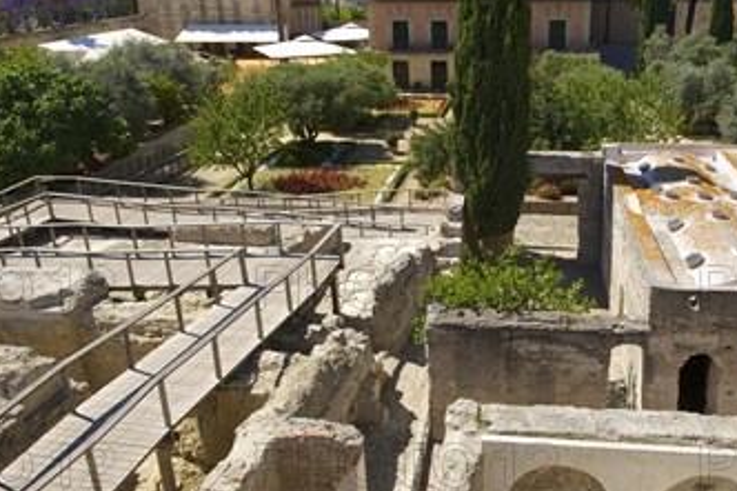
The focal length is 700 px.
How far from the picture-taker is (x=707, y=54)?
3322 centimetres

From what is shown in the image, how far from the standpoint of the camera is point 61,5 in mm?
56384

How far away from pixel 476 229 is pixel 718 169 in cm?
658

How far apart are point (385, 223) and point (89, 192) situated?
33.5 feet

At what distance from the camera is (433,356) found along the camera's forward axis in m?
12.9

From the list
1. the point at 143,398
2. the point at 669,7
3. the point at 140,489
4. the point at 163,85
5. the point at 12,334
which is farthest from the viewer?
the point at 669,7

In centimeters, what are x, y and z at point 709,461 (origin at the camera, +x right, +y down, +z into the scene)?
(483, 306, 976)

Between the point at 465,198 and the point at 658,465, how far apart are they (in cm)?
998

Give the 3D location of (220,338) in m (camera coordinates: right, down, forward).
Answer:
(-2.27, 1.43, 11.85)

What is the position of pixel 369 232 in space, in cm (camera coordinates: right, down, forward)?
(9, -39, 1948)

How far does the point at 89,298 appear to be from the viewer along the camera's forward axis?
14.0 meters

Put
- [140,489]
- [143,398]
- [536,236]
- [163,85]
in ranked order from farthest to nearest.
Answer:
[163,85] > [536,236] > [140,489] > [143,398]

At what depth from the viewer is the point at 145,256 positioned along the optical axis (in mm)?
15253

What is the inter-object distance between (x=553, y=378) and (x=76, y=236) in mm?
12632

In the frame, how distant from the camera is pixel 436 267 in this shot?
17.6 meters

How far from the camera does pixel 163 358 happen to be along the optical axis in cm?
1117

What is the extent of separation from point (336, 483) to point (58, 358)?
6895 mm

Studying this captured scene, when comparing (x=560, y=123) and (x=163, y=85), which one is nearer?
(x=560, y=123)

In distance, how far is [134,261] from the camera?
51.5 ft

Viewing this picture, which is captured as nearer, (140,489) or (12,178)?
(140,489)

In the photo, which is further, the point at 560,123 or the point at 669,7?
the point at 669,7

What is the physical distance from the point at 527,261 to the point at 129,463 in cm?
1355

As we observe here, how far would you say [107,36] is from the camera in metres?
40.4
